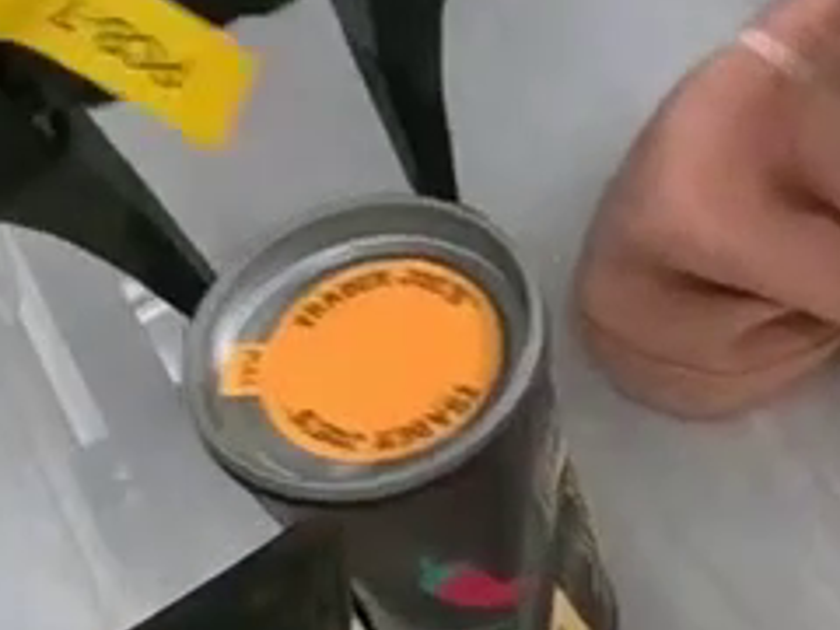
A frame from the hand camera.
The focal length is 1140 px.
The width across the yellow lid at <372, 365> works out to 32 millimetres.
